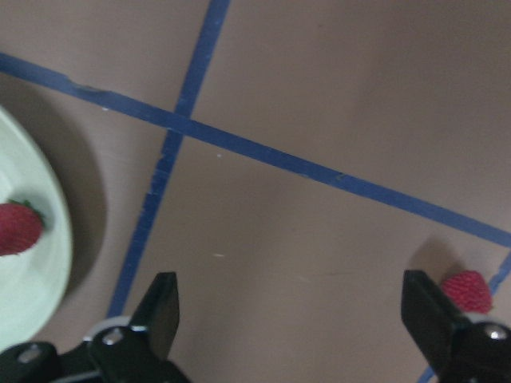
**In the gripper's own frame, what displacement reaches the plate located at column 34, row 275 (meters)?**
The TCP reaches the plate located at column 34, row 275 after a tool-frame translation of 0.151 m left, 0.027 m down and 0.060 m forward.

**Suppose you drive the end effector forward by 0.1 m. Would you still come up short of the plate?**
nope

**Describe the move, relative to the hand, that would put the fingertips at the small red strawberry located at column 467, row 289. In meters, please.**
Measured from the fingertips in the gripper frame, the small red strawberry located at column 467, row 289 lies 0.115 m right, 0.038 m down and 0.069 m forward.

